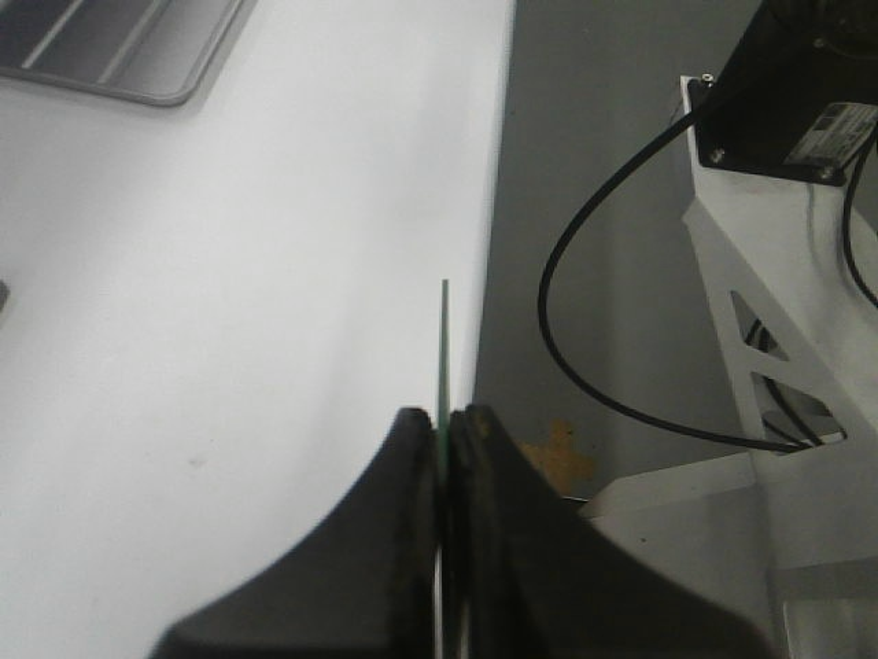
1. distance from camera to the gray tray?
about 408 mm
